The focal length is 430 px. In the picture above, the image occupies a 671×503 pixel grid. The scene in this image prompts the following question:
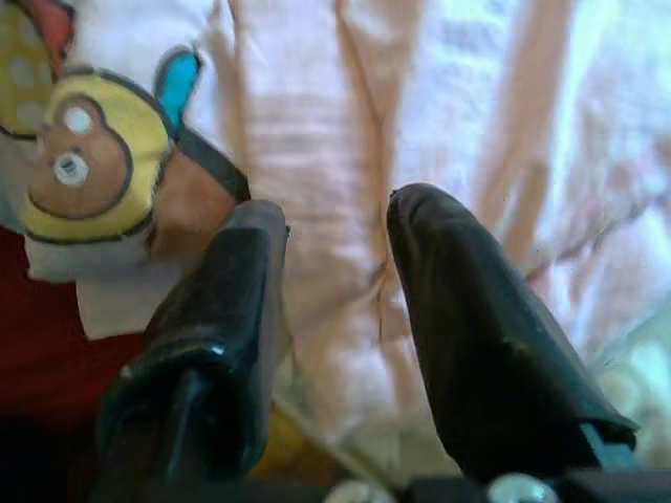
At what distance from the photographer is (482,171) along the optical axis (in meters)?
0.175

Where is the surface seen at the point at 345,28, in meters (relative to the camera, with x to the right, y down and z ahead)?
(0.006, -0.098, 0.186)

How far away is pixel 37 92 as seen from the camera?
0.215 m

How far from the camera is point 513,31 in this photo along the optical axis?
18.7 centimetres

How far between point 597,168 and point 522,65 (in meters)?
0.056

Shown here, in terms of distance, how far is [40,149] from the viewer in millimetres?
174

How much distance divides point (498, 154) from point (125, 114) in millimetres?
157

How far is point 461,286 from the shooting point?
2.60 inches

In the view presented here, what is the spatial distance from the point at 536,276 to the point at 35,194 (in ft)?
0.701

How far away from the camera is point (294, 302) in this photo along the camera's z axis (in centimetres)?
19.1

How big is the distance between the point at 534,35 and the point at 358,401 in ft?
0.606

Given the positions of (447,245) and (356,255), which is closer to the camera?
(447,245)

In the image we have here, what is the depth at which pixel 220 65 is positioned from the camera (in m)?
0.183

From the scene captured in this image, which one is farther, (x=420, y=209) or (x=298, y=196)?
(x=298, y=196)

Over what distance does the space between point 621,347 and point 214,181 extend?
19.2 cm

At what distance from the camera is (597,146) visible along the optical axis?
17.7 cm

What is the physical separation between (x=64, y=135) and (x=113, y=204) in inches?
1.32

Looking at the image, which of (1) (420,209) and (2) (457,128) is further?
(2) (457,128)

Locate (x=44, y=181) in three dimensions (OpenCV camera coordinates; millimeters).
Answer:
(-120, -27, 174)

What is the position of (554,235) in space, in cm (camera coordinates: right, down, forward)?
(9.3, -0.5, 17.4)

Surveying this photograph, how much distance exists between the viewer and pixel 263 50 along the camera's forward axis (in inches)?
7.19
